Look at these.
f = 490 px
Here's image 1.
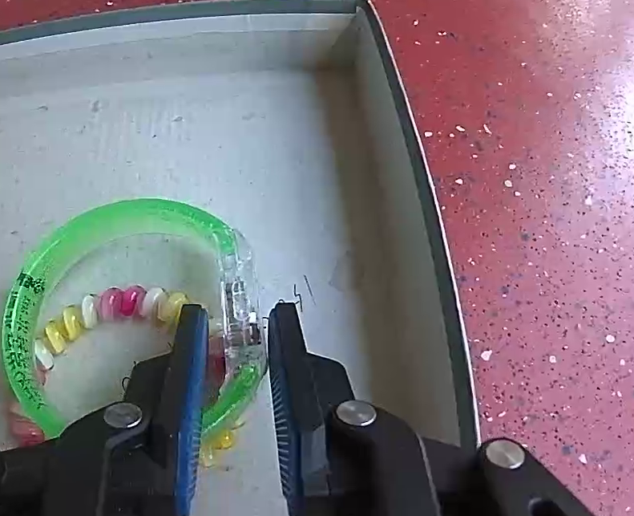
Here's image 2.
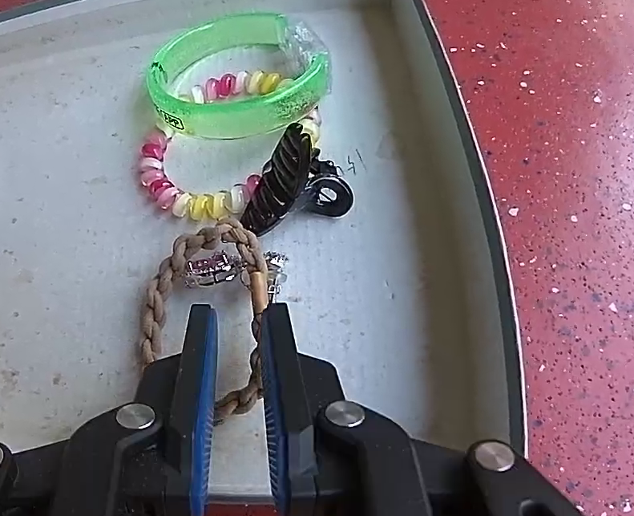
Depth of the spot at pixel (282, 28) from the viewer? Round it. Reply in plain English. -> The depth of the spot at pixel (282, 28) is 20 cm.
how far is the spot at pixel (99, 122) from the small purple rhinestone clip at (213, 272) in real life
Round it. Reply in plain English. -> The distance separating the small purple rhinestone clip at (213, 272) and the spot at pixel (99, 122) is roughly 10 cm.
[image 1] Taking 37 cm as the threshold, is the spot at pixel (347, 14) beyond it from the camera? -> no
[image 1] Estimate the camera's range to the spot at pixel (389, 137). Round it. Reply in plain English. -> The distance between the lens and the spot at pixel (389, 137) is 15 cm.
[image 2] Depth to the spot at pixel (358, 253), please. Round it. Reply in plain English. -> The scene depth at the spot at pixel (358, 253) is 16 cm.
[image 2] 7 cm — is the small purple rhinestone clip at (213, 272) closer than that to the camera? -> no
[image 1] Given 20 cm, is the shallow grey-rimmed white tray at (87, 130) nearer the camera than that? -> yes
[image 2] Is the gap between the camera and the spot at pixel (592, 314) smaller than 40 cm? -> yes
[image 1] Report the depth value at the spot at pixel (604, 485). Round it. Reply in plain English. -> The spot at pixel (604, 485) lies at roughly 13 cm from the camera.
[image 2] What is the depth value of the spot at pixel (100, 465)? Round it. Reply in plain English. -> In camera coordinates, the spot at pixel (100, 465) has a depth of 6 cm.
